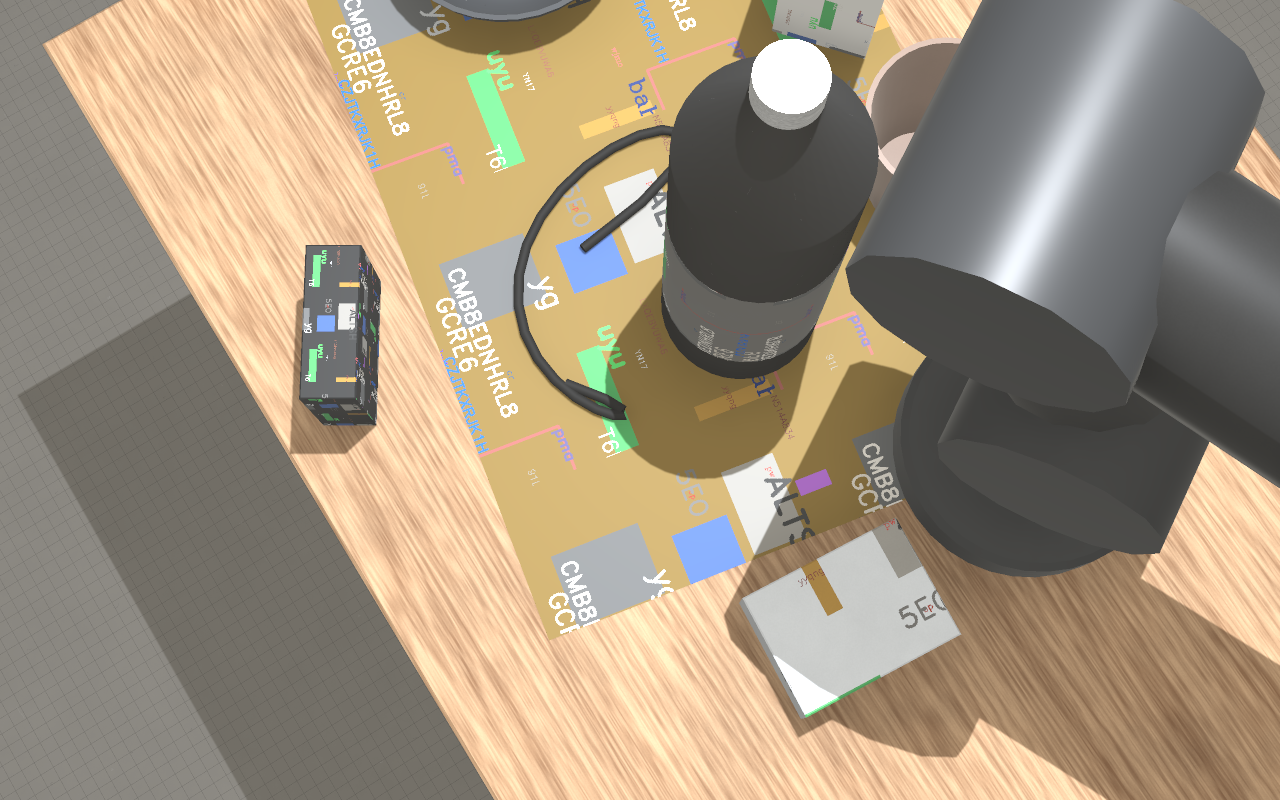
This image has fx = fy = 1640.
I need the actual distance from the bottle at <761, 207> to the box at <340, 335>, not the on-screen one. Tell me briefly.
Straight line: 274 millimeters.
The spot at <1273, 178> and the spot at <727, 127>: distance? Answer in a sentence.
That's roughly 433 millimeters.
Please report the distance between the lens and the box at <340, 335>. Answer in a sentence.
It's roughly 839 millimeters from the lens.
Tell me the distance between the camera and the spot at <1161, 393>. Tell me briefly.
574 millimeters from the camera.
